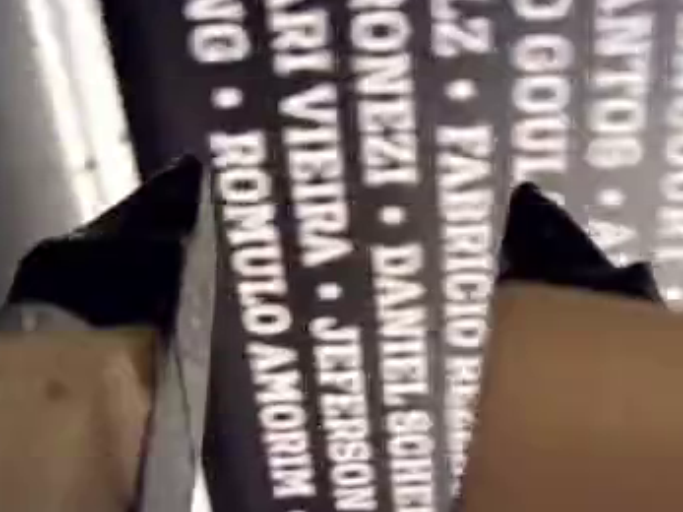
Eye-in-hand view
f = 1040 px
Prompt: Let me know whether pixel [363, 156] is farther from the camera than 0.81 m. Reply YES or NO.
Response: NO

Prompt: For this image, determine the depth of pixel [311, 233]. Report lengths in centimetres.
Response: 63.4 cm, roughly.

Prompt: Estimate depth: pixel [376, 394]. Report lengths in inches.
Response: Somewhere near 27.9 in.

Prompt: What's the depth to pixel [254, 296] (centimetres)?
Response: The camera is 66.1 cm from pixel [254, 296].

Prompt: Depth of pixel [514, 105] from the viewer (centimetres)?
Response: 58.5 cm.

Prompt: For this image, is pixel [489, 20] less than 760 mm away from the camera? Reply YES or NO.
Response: YES

